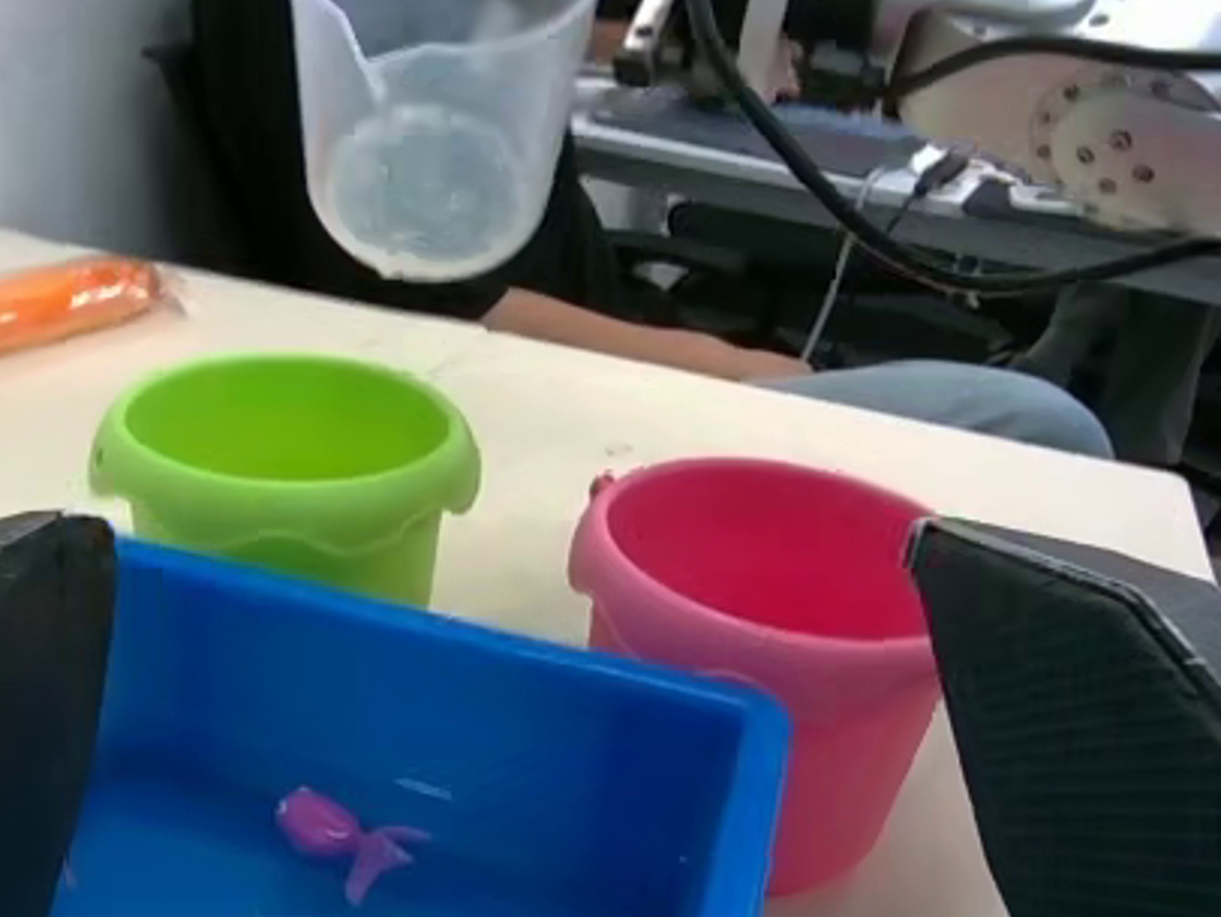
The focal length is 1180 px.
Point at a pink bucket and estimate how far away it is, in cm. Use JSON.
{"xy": [756, 572], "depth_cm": 37.0}
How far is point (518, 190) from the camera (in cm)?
38.3
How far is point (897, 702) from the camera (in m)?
0.289
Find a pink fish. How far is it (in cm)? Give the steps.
Pixel: (314, 825)
Endpoints: (277, 826), (389, 869)
Apparent size = √((389 − 277)² + (869 − 826)²) = 120 px
Physical size ≈ 3.3 cm
Distance from the camera = focal length × physical size / apparent size = 1180 × 3.3 / 120 = 32.5 cm
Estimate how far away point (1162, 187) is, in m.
0.333
